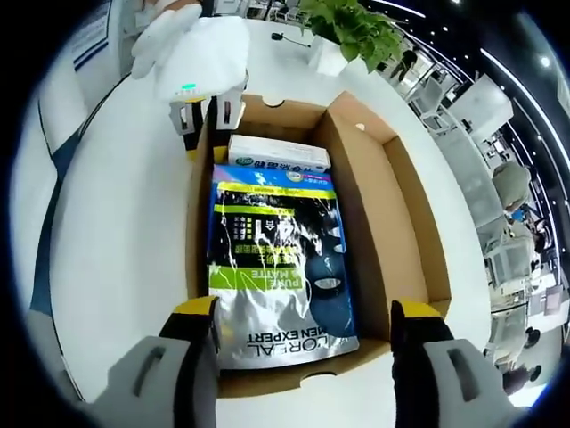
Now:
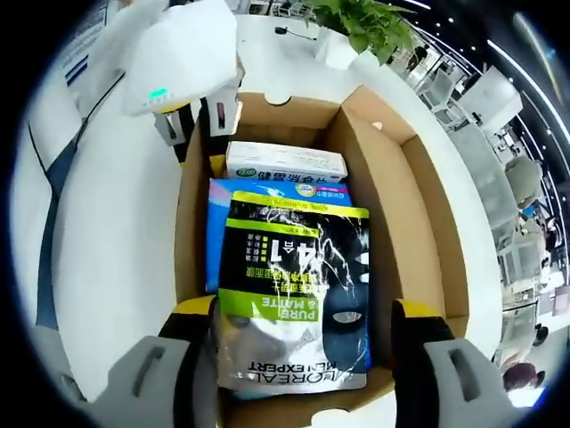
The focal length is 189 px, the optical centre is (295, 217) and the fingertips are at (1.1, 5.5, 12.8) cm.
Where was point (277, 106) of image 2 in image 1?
[272, 107]
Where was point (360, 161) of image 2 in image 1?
[342, 156]
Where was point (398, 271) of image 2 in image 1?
[377, 254]
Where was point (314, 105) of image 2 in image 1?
[304, 107]
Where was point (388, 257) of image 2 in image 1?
[367, 242]
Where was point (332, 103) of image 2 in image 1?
[320, 106]
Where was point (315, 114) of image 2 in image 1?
[305, 115]
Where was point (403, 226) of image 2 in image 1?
[383, 214]
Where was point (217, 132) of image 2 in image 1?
[222, 126]
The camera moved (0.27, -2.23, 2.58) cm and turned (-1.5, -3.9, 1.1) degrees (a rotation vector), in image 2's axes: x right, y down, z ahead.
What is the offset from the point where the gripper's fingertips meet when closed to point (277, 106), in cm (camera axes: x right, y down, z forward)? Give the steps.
In image 1: (272, 107)
Lens distortion: too large to triangulate
Depth by eye ≈ 18.2 cm
Right of the camera ≈ -2.0 cm
Down from the camera ≈ -12.2 cm
Offset = (right, down, depth) - fingertips = (-2.0, -12.2, 18.2) - (1.1, 5.5, 12.8) = (-3.1, -17.7, 5.4) cm
Between the fingers? no
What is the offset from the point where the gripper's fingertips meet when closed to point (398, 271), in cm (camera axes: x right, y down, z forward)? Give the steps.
In image 1: (377, 254)
Lens distortion: too large to triangulate
Depth by eye ≈ 13.4 cm
Right of the camera ≈ 8.4 cm
Down from the camera ≈ 4.5 cm
Offset = (right, down, depth) - fingertips = (8.4, 4.5, 13.4) - (1.1, 5.5, 12.8) = (7.3, -1.0, 0.6) cm
Between the fingers? no
